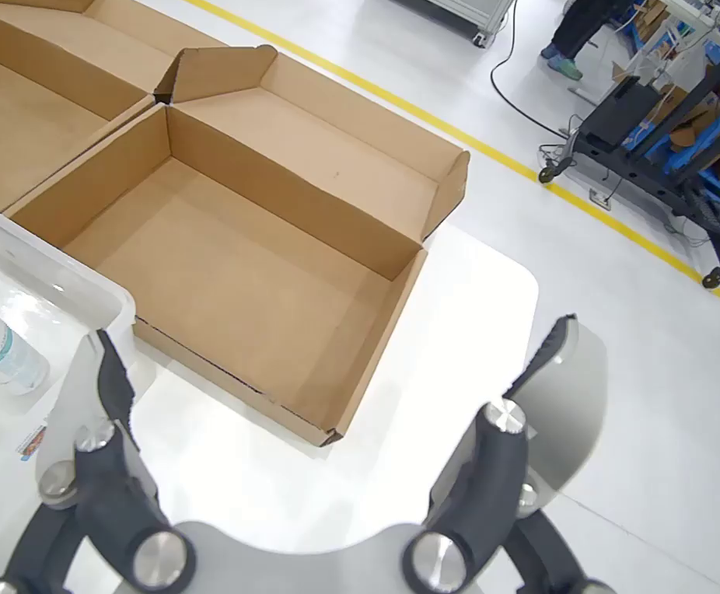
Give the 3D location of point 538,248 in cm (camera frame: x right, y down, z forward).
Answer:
(68.4, -19.2, 150.5)

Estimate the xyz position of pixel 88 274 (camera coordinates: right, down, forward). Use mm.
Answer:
(-187, -16, 233)

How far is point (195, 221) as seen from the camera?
1.273ft

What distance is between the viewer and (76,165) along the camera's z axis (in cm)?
30.3

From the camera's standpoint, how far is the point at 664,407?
1.297m

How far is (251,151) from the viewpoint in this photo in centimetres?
37.9

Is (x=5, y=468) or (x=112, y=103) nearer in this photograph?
(x=5, y=468)

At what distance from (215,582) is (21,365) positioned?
0.293 m

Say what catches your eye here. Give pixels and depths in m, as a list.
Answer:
- tray (88,284): 0.239 m

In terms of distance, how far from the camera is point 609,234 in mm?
1715

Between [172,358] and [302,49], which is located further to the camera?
[302,49]

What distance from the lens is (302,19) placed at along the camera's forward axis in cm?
187.1

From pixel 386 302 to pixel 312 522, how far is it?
218mm

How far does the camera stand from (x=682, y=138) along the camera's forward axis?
1.911 metres

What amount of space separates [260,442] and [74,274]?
0.194 metres

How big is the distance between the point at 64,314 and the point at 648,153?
2.466 m

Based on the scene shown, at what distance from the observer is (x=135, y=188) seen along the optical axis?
383mm

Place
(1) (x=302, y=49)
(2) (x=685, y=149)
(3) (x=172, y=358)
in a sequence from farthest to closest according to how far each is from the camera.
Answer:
1. (2) (x=685, y=149)
2. (1) (x=302, y=49)
3. (3) (x=172, y=358)
